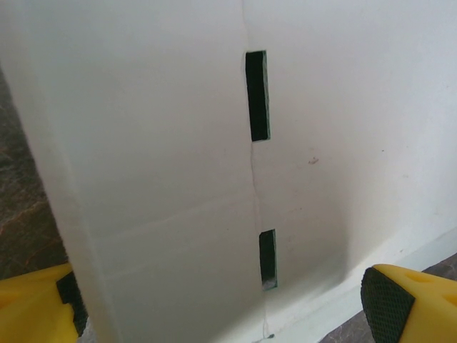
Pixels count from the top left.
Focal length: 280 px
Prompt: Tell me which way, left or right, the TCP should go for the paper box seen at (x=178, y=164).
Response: left

